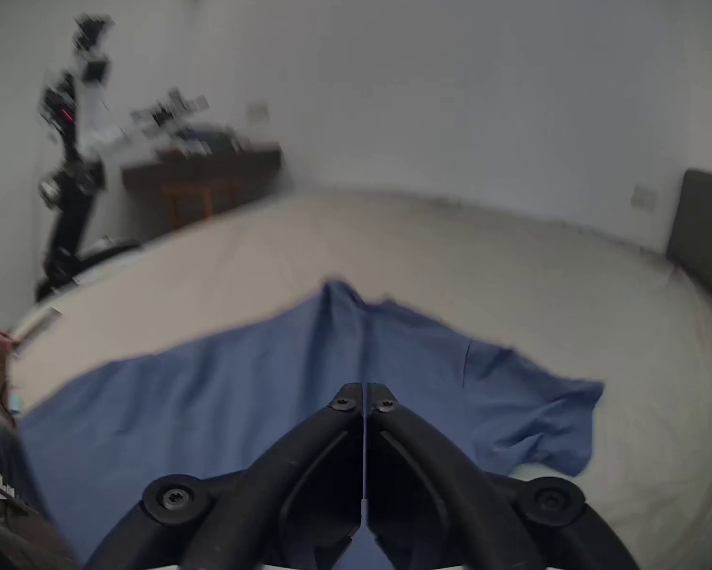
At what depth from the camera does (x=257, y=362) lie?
1.024 feet

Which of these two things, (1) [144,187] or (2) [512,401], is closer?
(2) [512,401]

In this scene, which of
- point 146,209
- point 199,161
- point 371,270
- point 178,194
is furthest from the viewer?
point 146,209

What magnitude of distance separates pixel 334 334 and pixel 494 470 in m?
0.25

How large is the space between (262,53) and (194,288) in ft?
5.07

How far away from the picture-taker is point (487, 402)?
26.8 cm

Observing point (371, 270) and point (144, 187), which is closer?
point (371, 270)

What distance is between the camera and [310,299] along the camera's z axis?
406 mm

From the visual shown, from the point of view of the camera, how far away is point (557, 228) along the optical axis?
0.92 metres

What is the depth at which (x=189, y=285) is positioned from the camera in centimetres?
47.0

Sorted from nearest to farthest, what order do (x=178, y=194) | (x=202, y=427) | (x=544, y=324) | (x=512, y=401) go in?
(x=202, y=427), (x=512, y=401), (x=544, y=324), (x=178, y=194)

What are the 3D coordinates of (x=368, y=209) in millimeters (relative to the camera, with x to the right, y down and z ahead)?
(44, -277, 968)

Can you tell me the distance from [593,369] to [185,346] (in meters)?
0.58

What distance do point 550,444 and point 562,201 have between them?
122.6cm

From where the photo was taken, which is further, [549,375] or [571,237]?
[571,237]

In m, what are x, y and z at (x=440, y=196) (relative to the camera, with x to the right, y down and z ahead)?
(0.406, -0.422, 1.221)

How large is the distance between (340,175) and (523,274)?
3.576 ft

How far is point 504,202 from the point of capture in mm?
1115

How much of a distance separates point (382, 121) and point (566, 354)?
4.044 feet

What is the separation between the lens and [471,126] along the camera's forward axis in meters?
1.01

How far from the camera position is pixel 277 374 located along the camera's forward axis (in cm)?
29.1

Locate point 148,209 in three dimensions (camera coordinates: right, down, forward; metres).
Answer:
(-1.487, -0.509, 1.533)

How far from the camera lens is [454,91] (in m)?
0.96
